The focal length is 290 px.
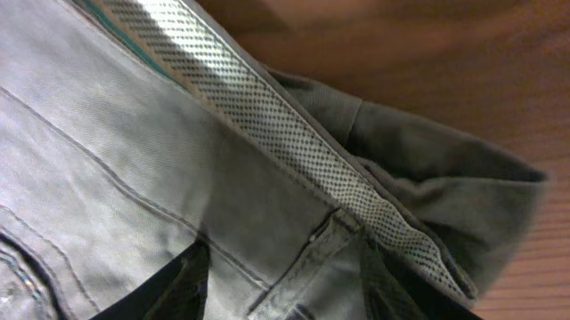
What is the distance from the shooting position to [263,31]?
108 millimetres

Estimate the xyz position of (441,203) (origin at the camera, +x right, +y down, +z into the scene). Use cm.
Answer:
(5.5, 1.5, 10.0)

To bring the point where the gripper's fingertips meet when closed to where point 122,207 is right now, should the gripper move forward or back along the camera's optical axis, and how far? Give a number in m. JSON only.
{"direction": "forward", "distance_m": 0.023}

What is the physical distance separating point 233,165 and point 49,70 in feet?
0.26

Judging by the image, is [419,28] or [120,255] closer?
[419,28]

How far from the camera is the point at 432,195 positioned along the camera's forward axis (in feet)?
0.33

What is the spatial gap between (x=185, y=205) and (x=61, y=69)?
70 mm

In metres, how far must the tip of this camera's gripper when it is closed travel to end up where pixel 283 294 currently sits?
0.03

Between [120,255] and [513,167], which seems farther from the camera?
[120,255]

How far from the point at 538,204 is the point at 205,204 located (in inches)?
4.71

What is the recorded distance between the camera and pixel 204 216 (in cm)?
11.2

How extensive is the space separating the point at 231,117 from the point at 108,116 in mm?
50

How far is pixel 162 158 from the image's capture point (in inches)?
4.33

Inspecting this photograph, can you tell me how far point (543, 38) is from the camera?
98 millimetres

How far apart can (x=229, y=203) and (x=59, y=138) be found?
0.245 ft

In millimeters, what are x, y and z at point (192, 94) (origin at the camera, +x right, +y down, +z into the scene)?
(-32, -23, 103)

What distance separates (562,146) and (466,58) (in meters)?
0.05

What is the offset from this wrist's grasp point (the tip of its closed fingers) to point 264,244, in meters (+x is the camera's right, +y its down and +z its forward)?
(-0.006, -0.002, 0.015)

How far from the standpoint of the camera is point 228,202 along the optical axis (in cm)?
11.0

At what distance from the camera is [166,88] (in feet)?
0.34

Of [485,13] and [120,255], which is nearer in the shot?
[485,13]

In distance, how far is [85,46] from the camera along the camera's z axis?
106 mm

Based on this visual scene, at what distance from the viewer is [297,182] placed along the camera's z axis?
0.10 meters

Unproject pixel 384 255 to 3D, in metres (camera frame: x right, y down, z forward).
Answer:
(0.029, 0.028, 0.083)

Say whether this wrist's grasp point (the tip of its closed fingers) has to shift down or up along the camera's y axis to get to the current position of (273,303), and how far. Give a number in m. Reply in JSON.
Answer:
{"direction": "down", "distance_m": 0.022}
